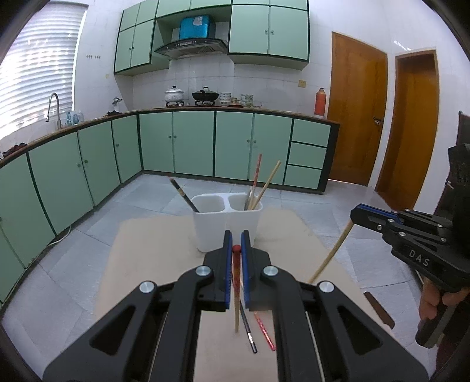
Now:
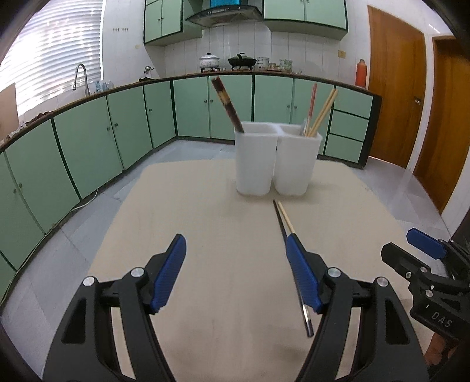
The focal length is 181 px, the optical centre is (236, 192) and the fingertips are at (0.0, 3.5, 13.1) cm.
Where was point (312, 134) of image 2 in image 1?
[256, 205]
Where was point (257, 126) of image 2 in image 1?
[209, 198]
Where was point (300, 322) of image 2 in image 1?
[248, 345]
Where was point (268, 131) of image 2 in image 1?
[217, 208]
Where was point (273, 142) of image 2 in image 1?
[221, 216]
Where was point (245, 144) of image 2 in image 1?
[200, 219]
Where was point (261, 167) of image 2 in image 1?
[212, 233]
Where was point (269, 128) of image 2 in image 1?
[219, 201]
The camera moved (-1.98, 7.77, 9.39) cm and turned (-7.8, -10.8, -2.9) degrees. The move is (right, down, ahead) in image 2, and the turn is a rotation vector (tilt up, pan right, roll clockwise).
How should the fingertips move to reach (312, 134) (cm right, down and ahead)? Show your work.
Same point in image 1: (256, 205)
Lens distortion: too large to triangulate
Depth: about 29.6 cm
Right of the camera: about 13.9 cm
Down from the camera: about -10.6 cm
From the fingertips = (right, down, depth) - fingertips = (13.9, -10.6, 29.6) - (0.0, 3.5, 13.1) = (13.9, -14.1, 16.5) cm
If I closed now, would that point be between the fingertips? no
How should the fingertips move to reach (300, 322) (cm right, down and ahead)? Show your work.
Same point in image 1: (248, 345)
Lens distortion: too large to triangulate
Depth: about 15.2 cm
Right of the camera: about 7.1 cm
Down from the camera: about 14.3 cm
From the fingertips = (right, down, depth) - fingertips = (7.1, 14.3, 15.2) - (0.0, 3.5, 13.1) = (7.1, 10.8, 2.1) cm
If I closed now, would that point be between the fingertips? no
